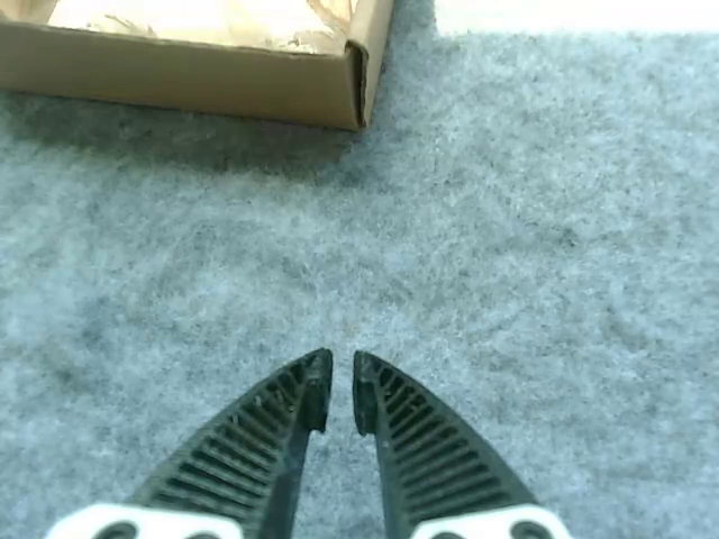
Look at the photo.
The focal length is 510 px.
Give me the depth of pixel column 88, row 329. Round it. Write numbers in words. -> Sixteen centimetres.
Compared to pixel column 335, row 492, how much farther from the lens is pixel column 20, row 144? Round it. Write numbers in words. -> Four centimetres.
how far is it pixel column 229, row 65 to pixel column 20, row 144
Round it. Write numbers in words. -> Ten centimetres.
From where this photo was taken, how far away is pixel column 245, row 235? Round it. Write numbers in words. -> Seventeen centimetres.
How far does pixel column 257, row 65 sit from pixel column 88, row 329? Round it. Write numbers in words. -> Ten centimetres.
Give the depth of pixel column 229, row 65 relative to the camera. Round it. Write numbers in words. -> Fifteen centimetres.
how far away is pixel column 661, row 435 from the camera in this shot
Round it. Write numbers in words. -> Fourteen centimetres.
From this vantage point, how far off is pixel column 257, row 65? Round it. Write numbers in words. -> Fifteen centimetres.
